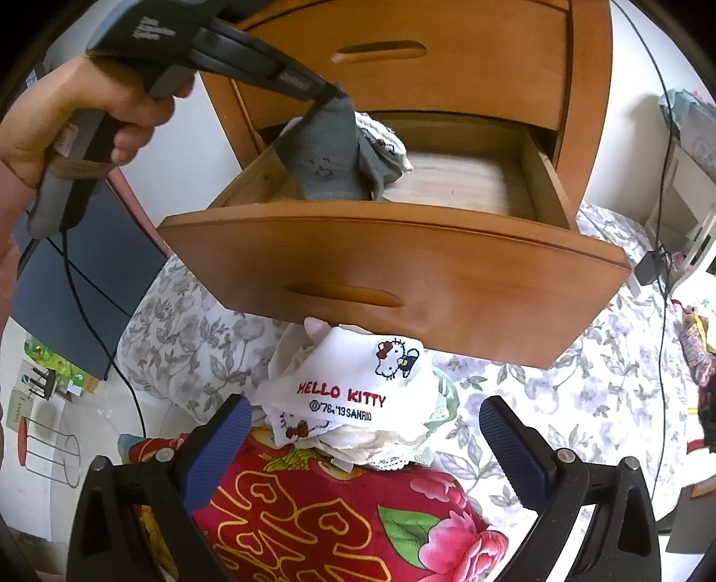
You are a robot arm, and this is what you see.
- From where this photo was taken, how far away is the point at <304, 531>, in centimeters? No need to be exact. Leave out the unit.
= 14
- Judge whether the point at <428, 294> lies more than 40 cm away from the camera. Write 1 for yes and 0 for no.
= 0
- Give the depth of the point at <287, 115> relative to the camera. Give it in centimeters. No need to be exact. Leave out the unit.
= 27
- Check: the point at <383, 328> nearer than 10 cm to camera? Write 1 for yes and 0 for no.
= 0
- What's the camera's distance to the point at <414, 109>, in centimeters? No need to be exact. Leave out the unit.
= 23
